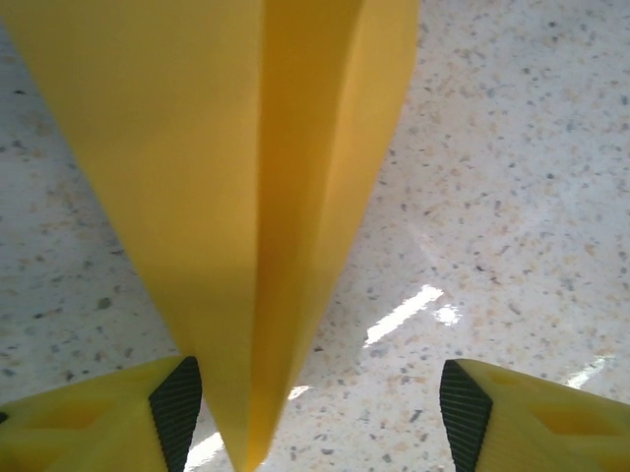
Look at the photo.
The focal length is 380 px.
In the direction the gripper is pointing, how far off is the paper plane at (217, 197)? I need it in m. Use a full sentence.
The approach-axis offset between the TCP and the paper plane at (217, 197) is 0.025 meters.
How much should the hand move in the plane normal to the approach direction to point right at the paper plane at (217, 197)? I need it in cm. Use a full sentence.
The alignment correction needed for the paper plane at (217, 197) in the gripper frame is 2.7 centimeters to the left and 3.6 centimeters up.
